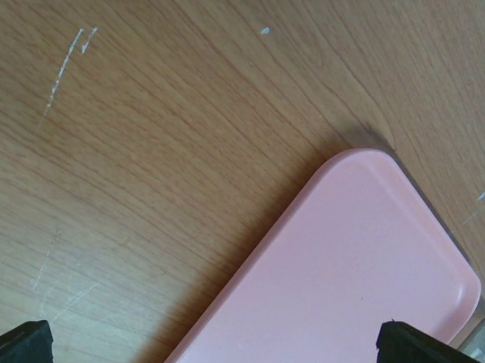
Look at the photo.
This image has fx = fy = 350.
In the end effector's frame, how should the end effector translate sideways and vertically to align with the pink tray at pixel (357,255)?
right 9.1 cm, down 4.5 cm
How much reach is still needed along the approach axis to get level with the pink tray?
12.0 cm
